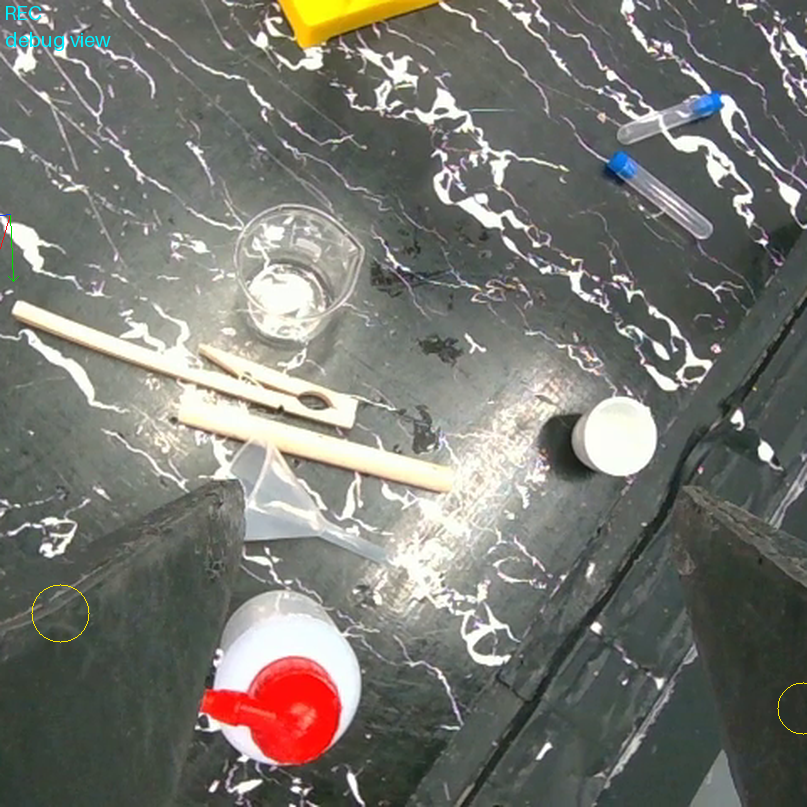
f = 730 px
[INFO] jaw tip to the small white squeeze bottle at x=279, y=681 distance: 5.8 inches
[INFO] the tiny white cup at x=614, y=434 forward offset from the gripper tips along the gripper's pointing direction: 6.8 inches
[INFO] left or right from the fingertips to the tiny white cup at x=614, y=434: Right
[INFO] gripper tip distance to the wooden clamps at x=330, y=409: 10.1 inches
